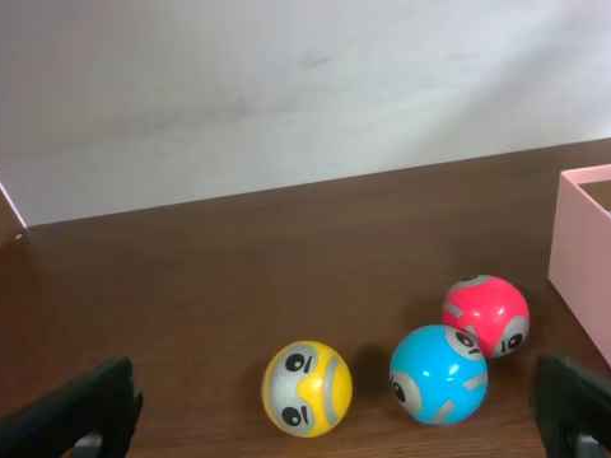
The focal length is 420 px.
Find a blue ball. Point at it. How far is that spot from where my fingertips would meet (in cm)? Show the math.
Where the fingertips would meet: at (334, 376), depth ≈ 9.5 cm
Blue ball: at (437, 374), depth ≈ 23.3 cm
Ahead = object depth - fingertip depth = 23.3 - 9.5 = 13.8 cm
Right of the fingertips ≈ 5.6 cm
Down from the fingertips ≈ 4.8 cm
Distance = sqrt(ahead^2 + right^2 + down^2) = sqrt(13.8^2 + 5.6^2 + 4.8^2) = 15.6 cm
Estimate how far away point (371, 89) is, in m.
0.57
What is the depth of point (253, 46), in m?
0.54
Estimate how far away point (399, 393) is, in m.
0.25
